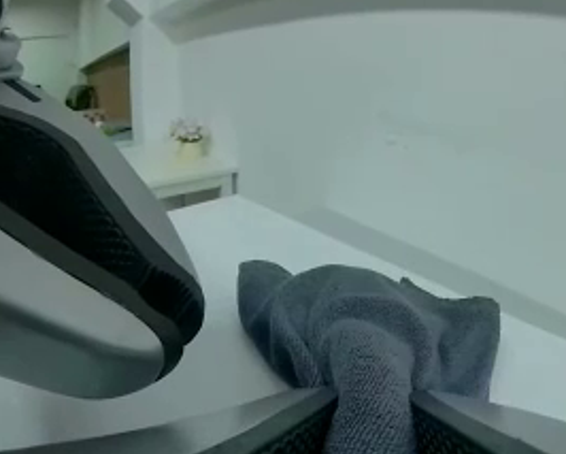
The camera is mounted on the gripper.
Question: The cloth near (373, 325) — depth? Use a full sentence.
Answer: From the lens, the cloth near (373, 325) is about 0.115 m away.

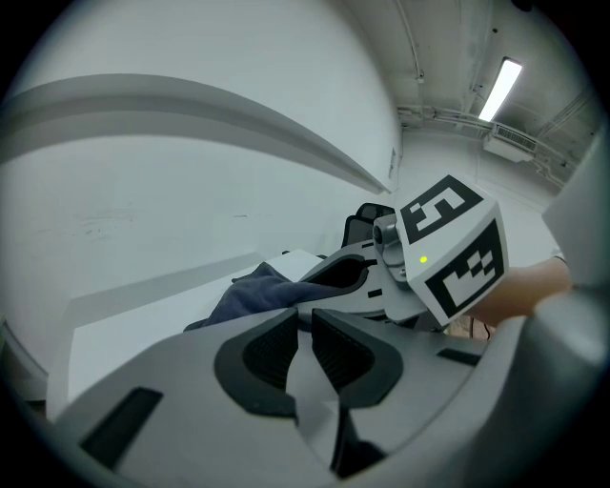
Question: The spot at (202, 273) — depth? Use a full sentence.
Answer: From the lens, the spot at (202, 273) is about 0.572 m away.

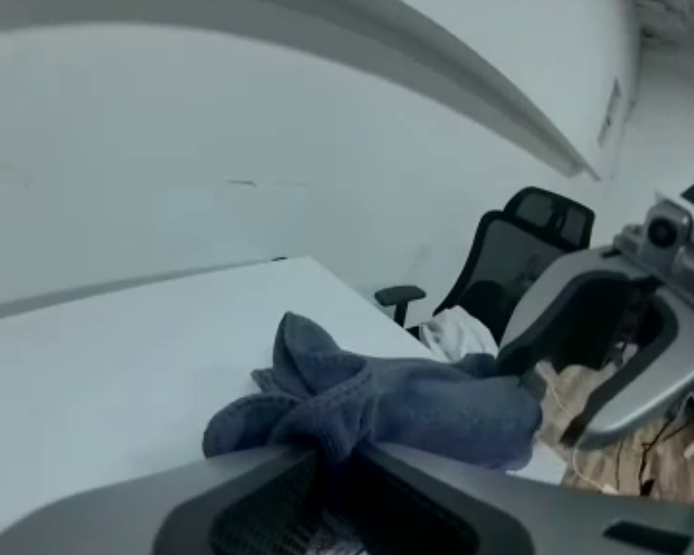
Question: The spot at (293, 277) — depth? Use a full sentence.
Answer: From the lens, the spot at (293, 277) is about 0.274 m away.

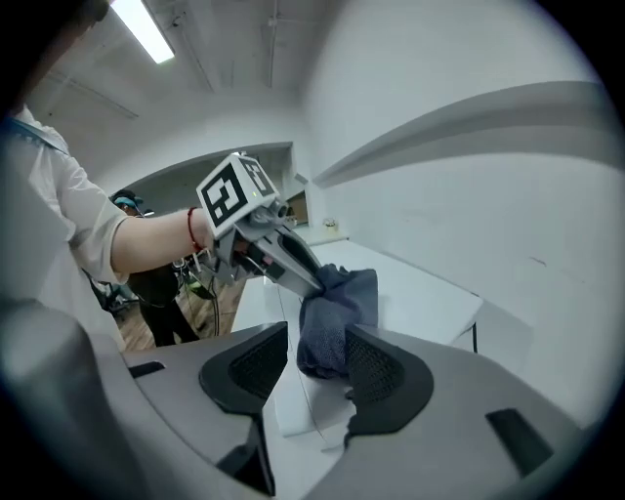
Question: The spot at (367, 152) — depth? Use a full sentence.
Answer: From the lens, the spot at (367, 152) is about 0.930 m away.

